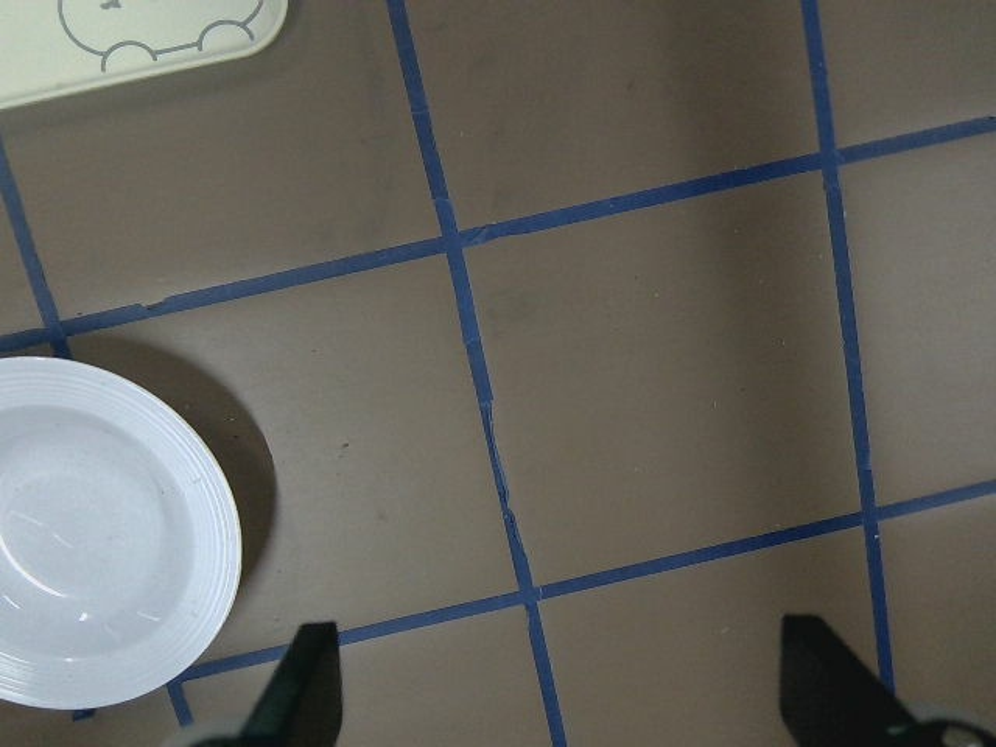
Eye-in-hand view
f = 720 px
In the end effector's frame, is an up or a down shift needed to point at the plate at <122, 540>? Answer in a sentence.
In gripper coordinates, the vertical direction toward the plate at <122, 540> is down.
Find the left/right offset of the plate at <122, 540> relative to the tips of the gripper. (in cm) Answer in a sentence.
The sideways correction needed to align the end effector with the plate at <122, 540> is 25 cm left.
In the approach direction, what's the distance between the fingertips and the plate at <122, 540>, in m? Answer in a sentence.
Ignoring sideways offset, the plate at <122, 540> is ahead of the fingertips along the approach axis by 0.29 m.
